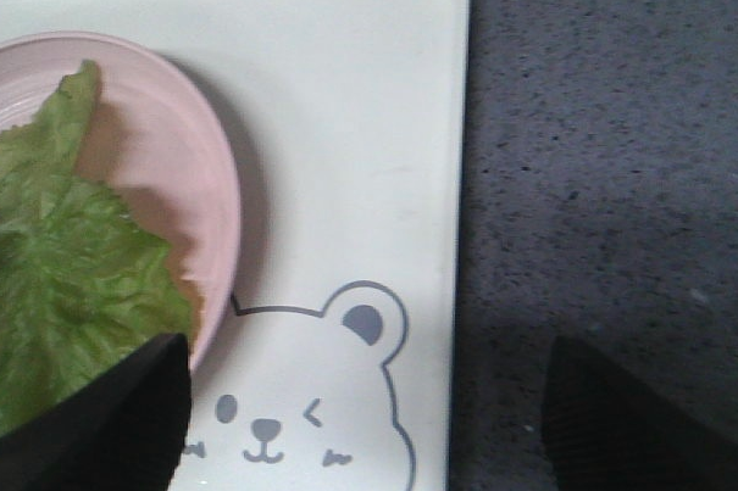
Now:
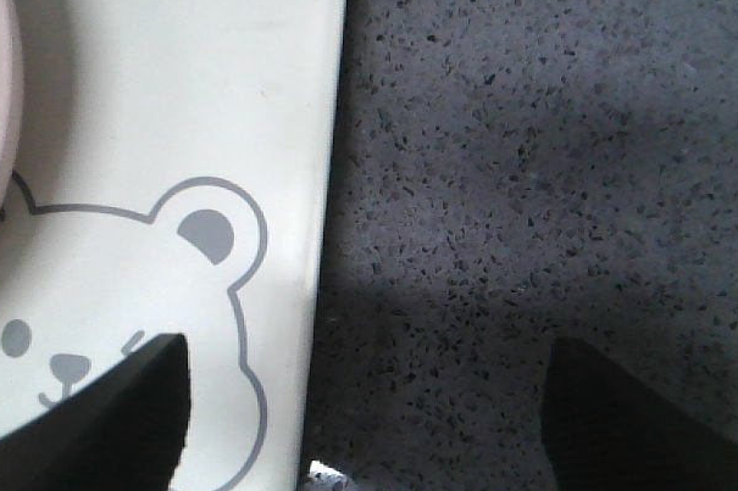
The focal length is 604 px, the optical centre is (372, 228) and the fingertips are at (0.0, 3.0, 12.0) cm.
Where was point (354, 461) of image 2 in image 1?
out of view
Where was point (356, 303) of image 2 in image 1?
[480, 372]
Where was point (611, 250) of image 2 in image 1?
[686, 321]
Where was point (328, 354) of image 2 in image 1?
[459, 414]
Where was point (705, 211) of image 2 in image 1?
out of view
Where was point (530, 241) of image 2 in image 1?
[617, 317]
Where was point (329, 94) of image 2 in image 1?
[453, 215]
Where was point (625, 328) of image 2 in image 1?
[702, 384]
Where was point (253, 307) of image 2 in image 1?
[400, 377]
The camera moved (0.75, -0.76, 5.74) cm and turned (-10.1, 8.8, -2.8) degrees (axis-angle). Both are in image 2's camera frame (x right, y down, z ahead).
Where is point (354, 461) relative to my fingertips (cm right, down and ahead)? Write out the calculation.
In image 1: out of view, so can't triangulate
Depth by eye ≈ 16.6 cm
Right of the camera = (x − centre x) × depth ÷ focal length = (354 − 372) × 16.6 ÷ 604 = -0.5 cm
Down from the camera = (y − centre y) × depth ÷ focal length = (461 − 228) × 16.6 ÷ 604 = 6.4 cm
Offset = (right, down, depth) − fingertips = (-0.5, 6.4, 16.6) − (0.0, 3.0, 12.0) = (-0.5, 3.4, 4.6) cm
Between the fingers? no
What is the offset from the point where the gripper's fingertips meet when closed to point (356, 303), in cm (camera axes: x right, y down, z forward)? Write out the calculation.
In image 1: (480, 372)
Lens distortion: small
With the camera's turn undone = (480, 372) rotated by (10.1, -8.8, 2.8) degrees = (380, 264)
Shift in y = 264 − 303 = -39 px
Pixels from centre = 264 − 228 = 36 px
Depth = (focal length × move down − pixels from centre × move ahead) ÷ shift = (604 × (-0.76) − 36 × 5.74) ÷ (-39) = (-459.04 − 206.64) ÷ (-39) = -665.68 ÷ (-39) = 17.1 cm
Right of the camera = (x − centre x) × depth ÷ focal length = (356 − 372) × 17.1 ÷ 604 = -0.5 cm
Down from the camera = (y − centre y) × depth ÷ focal length = (303 − 228) × 17.1 ÷ 604 = 2.1 cm
Offset = (right, down, depth) − fingertips = (-0.5, 2.1, 17.1) − (0.0, 3.0, 12.0) = (-0.5, -0.9, 5.1) cm
Between the fingers? no
